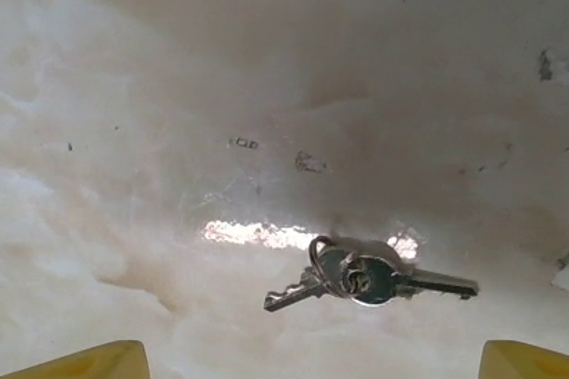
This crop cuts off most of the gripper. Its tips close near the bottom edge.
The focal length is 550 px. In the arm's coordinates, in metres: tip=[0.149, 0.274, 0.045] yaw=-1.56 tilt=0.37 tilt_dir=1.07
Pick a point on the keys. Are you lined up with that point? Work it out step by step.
Keys: at (360, 278)
Where the gripper would land: (364, 271)
Gap right in the picture ~ -0.001 m
Gap up in the picture ~ -0.002 m
Picture right, in the arm's axes = (cos(yaw), sin(yaw)) = (cos(-1.56), sin(-1.56)) = (0.011, -1.000)
Picture up, in the arm's axes = (-sin(yaw), cos(yaw)) = (1.000, 0.011)
Move = gap right * picture right + gap up * picture up = -0.001 * (0.011, -1.000) + (-0.002) * (1.000, 0.011) = (-0.002, 0.001) m
Goal = tip + move = (0.149, 0.274) + (-0.002, 0.001) = (0.147, 0.275) m
Length of the move = sqrt((-0.002)**2 + 0.001**2) = 0.002 m
Lined up (within 0.02 m)? 0.002 < 0.02, so yes
